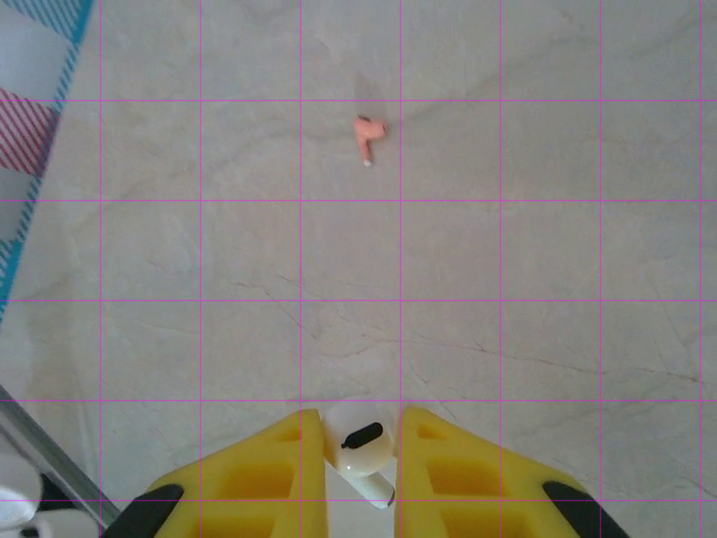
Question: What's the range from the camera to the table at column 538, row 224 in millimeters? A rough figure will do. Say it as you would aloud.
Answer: two hundred forty-one millimetres

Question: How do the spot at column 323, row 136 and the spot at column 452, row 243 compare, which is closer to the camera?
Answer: the spot at column 452, row 243

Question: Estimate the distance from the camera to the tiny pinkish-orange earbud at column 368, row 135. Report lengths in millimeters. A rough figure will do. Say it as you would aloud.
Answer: two hundred eighty-nine millimetres

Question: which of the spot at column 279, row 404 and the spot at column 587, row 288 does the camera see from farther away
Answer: the spot at column 279, row 404

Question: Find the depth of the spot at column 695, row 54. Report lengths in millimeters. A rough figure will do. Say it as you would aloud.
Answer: two hundred fourteen millimetres

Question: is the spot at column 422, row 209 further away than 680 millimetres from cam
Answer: nope

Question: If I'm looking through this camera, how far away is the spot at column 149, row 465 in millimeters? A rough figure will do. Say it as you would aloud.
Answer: three hundred sixty-nine millimetres

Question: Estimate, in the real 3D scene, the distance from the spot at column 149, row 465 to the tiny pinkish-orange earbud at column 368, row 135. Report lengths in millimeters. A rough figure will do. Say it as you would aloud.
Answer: three hundred twenty-three millimetres

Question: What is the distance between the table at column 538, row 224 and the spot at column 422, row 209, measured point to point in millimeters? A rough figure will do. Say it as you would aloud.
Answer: sixty-nine millimetres

